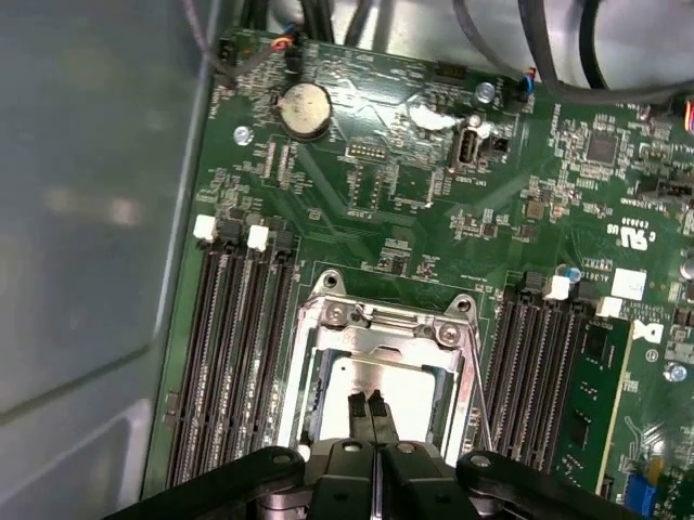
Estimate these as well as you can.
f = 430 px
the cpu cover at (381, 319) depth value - 6.8 in.
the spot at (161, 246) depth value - 6.4 in.
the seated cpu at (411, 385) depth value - 6.7 in.
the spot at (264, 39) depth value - 6.9 in.
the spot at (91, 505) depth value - 5.9 in.
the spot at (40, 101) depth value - 3.5 in.
